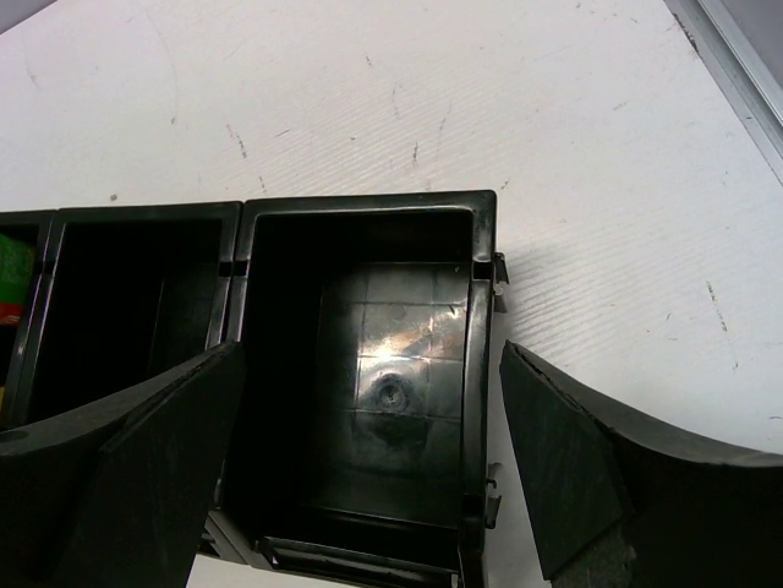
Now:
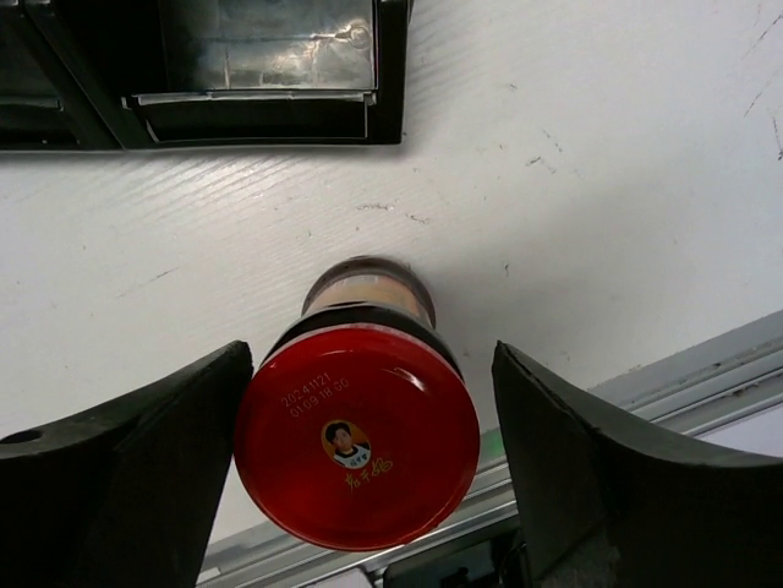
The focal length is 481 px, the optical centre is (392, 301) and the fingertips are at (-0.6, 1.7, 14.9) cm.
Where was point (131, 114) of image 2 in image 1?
[260, 555]
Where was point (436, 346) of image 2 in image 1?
out of view
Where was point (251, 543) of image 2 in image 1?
out of view
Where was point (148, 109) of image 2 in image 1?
[275, 547]
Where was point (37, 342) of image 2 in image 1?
out of view
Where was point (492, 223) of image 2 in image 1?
out of view
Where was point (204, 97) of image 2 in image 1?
[318, 555]
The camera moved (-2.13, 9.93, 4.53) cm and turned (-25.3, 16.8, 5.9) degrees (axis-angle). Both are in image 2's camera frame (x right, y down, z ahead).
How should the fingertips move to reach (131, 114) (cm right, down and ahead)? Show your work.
Same point in image 1: (260, 555)
Lens distortion: small
With the camera's turn undone = (260, 555) rotated by (25.3, -16.8, -5.9) degrees = (136, 354)
Parallax in y = 354 - 114 = 240 px
Pixels from centre = 354 - 301 = 53 px
Depth = (focal length * move down - pixels from centre * move ahead) / parallax = (481 * 9.93 - 53 * 4.53) / 240 = (4776.33 - 240.09) / 240 = 4536.24 / 240 = 18.9 cm
Right of the camera: about -10.4 cm
Down from the camera: about -7.4 cm
From the fingertips = (right, down, depth) - fingertips = (-10.4, -7.4, 18.9) - (-0.6, 1.7, 14.9) = (-9.8, -9.1, 4.0) cm
Would the fingertips close on that exact spot? no
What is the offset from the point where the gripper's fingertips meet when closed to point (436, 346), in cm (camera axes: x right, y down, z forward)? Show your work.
Same point in image 1: out of view, so can't triangulate
Estimated depth: about 13.6 cm
Right of the camera = (x - centre x) * depth / focal length = (436 - 392) * 13.6 / 481 = 1.2 cm
Down from the camera = (y - centre y) * depth / focal length = (346 - 301) * 13.6 / 481 = 1.3 cm
From the fingertips = (right, down, depth) - fingertips = (1.2, 1.3, 13.6) - (-0.6, 1.7, 14.9) = (1.8, -0.4, -1.3) cm
Would the fingertips close on that exact spot? maybe
